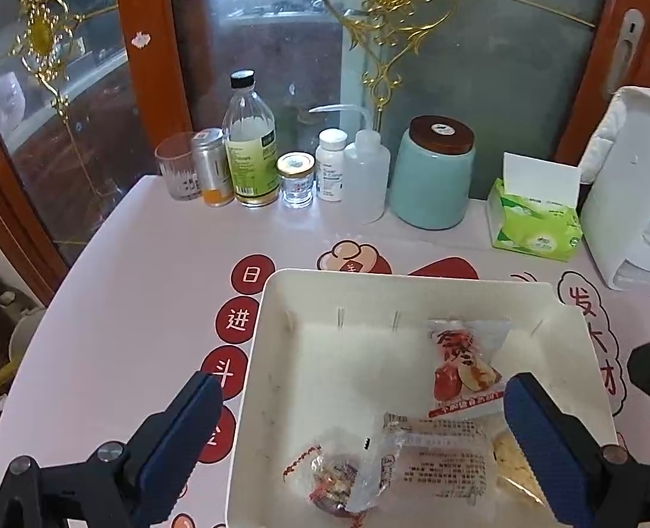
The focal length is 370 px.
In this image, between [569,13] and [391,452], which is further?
[569,13]

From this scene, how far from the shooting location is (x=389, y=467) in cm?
24.8

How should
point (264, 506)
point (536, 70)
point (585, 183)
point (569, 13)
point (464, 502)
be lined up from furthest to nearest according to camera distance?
point (585, 183) > point (536, 70) > point (569, 13) > point (264, 506) > point (464, 502)

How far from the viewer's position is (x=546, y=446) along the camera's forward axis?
7.2 cm

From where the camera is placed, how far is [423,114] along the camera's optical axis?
0.50 metres

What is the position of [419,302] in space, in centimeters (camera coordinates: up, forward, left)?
(-3.8, 35.4, -9.3)

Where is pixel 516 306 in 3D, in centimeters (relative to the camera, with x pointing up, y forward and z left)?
(-4.5, 34.8, -20.2)

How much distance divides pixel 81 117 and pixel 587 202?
94.9 cm

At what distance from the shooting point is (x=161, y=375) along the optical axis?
0.36 m

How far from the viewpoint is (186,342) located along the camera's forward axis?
38.8cm

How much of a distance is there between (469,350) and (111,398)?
0.38 meters

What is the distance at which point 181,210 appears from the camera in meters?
0.54

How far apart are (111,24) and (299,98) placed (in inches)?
14.77

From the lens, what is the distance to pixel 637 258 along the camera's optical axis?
1.137 feet

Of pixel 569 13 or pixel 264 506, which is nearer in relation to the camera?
pixel 264 506

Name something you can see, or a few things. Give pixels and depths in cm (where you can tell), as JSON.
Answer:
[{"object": "teal jar", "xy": [436, 171], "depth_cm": 42.6}, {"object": "tissue pack", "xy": [534, 224], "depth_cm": 42.8}, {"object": "red-and-white snack pack", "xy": [460, 367], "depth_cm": 31.0}, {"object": "yellow crumbly cake pack", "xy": [510, 459], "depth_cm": 26.2}, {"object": "white bin", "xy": [267, 313], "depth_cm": 32.2}, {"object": "clear printed pack", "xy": [439, 462]}]

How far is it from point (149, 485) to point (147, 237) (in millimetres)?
499

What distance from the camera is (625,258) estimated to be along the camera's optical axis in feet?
1.18
